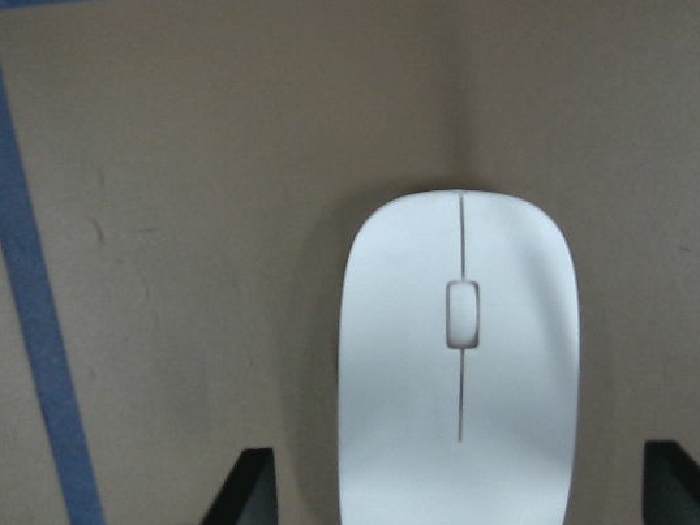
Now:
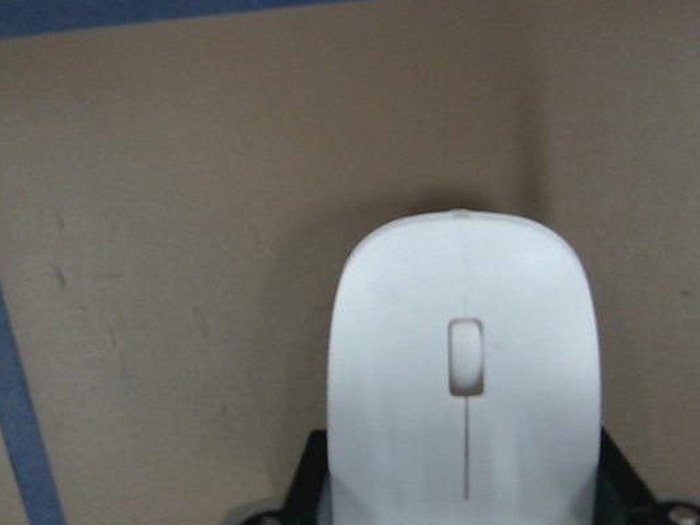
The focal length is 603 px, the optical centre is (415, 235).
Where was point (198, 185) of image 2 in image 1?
[234, 144]
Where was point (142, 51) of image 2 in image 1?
[186, 16]
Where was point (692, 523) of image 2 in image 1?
on the gripper
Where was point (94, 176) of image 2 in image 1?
[136, 134]
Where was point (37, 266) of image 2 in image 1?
[77, 220]
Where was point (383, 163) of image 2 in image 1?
[407, 124]
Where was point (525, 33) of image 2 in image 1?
[540, 5]
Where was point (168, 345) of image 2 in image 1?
[200, 298]
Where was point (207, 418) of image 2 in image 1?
[235, 369]
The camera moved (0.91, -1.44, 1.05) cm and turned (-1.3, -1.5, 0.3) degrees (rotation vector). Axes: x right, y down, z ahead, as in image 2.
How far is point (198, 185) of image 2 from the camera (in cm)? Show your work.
Match in image 1: (234, 144)
Lens distortion: small
Corrected for the turn = (234, 144) rotated by (1.3, 1.5, -0.3) degrees = (250, 132)
Disparity in y = 132 - 185 = -53 px
Pixels from centre = 132 - 235 = -103 px
Depth = (focal length * move down - pixels from centre * move ahead) / disparity = (603 * (-1.44) - (-103) * 1.05) / (-53) = (-868.32 - (-108.15)) / (-53) = -760.17 / (-53) = 14.3 cm
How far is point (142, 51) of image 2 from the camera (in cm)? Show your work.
Match in image 1: (186, 16)
Lens distortion: small
Corrected for the turn = (186, 16) rotated by (1.3, 1.5, -0.3) degrees = (201, 4)
Disparity in x = 201 - 142 = 59 px
Pixels from centre = 201 - 415 = -214 px
Depth = (focal length * move right - pixels from centre * move ahead) / disparity = (603 * 0.91 - (-214) * 1.05) / 59 = (548.73 - (-224.7)) / 59 = 773.43 / 59 = 13.1 cm
